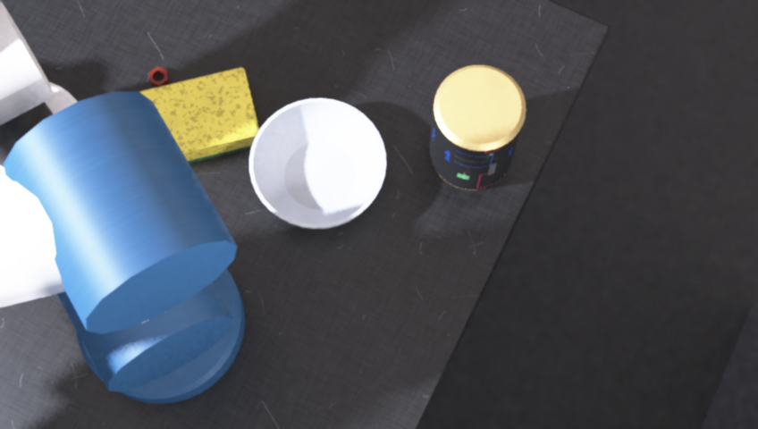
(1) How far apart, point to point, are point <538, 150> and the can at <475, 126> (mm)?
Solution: Around 129mm.
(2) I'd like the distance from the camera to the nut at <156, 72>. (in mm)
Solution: Around 1095mm.
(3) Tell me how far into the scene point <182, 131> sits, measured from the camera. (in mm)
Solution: Around 1050mm.
